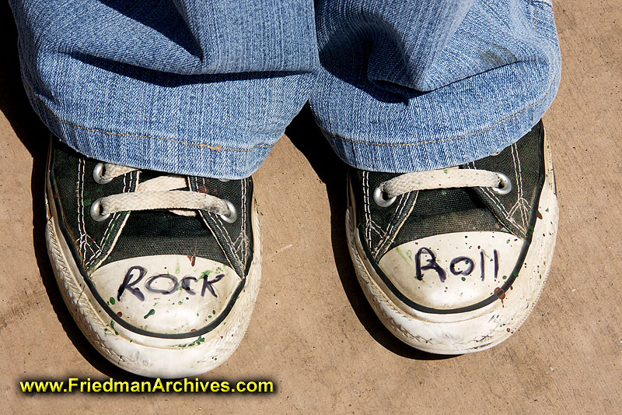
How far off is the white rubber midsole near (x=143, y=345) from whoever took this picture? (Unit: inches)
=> 15.3
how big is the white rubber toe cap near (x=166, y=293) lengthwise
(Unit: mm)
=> 69
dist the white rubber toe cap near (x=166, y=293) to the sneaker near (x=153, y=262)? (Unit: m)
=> 0.017
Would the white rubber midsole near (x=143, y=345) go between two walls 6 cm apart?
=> Nope
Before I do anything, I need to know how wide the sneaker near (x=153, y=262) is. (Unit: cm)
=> 11.4
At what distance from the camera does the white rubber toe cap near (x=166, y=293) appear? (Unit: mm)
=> 389
